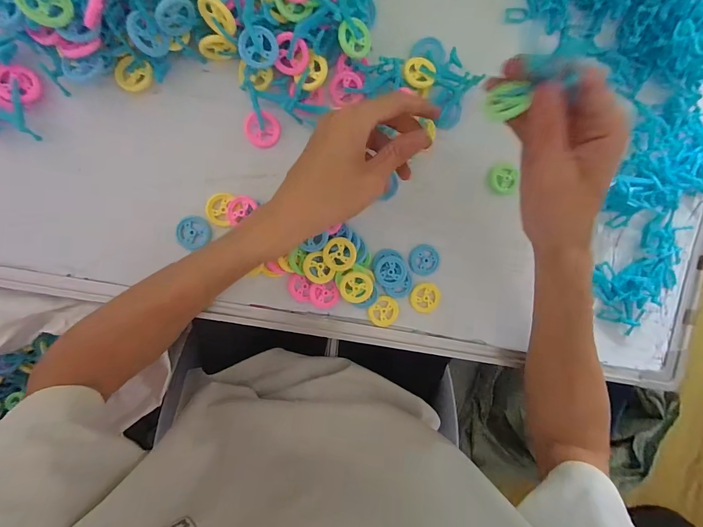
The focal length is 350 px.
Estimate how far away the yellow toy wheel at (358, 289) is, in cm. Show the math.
Endpoints: (337, 286), (374, 286)
Actual size ≈ 3.3 cm
Apparent size = 374 − 337 = 37 px
Depth = focal length × actual size / apparent size = 350 × 3.3 / 37 = 31.2 cm
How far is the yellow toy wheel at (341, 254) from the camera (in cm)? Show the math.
Endpoints: (339, 236), (339, 272)
Actual size ≈ 3.2 cm
Apparent size = 272 − 236 = 36 px
Depth = focal length × actual size / apparent size = 350 × 3.2 / 36 = 31.1 cm
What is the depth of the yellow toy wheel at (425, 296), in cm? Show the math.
Endpoints: (409, 297), (441, 297)
Actual size ≈ 3.1 cm
Apparent size = 441 − 409 = 32 px
Depth = focal length × actual size / apparent size = 350 × 3.1 / 32 = 33.9 cm
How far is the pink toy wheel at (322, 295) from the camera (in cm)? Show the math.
Endpoints: (308, 295), (340, 295)
Actual size ≈ 3.0 cm
Apparent size = 340 − 308 = 32 px
Depth = focal length × actual size / apparent size = 350 × 3.0 / 32 = 32.8 cm
